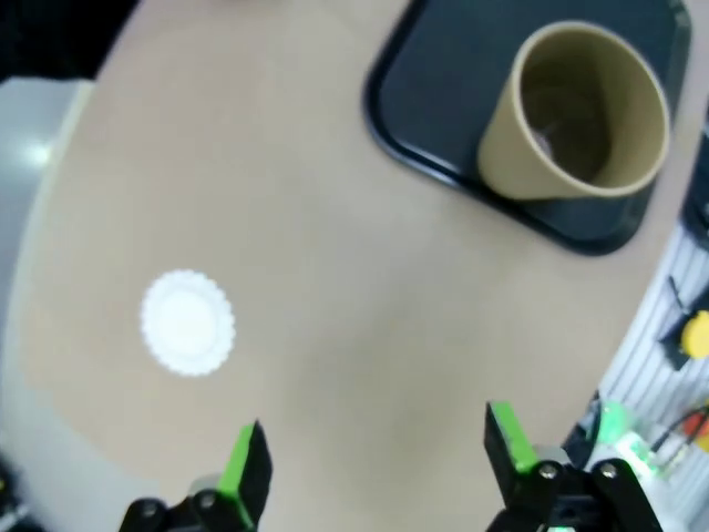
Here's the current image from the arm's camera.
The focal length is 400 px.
### For the log: distance between the spot at pixel column 270, row 365 and the tan cup seen at column 576, row 110? Round it. Tell me briefly.
About 34 cm, straight-line.

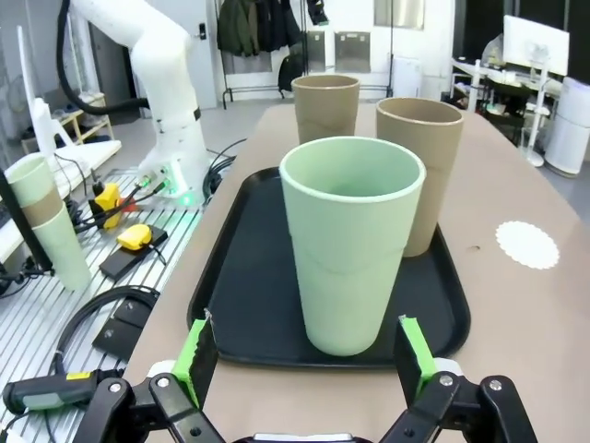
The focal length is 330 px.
### For the log: distance between the spot at pixel column 50, row 95 and the mint cup seen at column 352, row 242? Round it. Tell me briefly.
About 345 cm, straight-line.

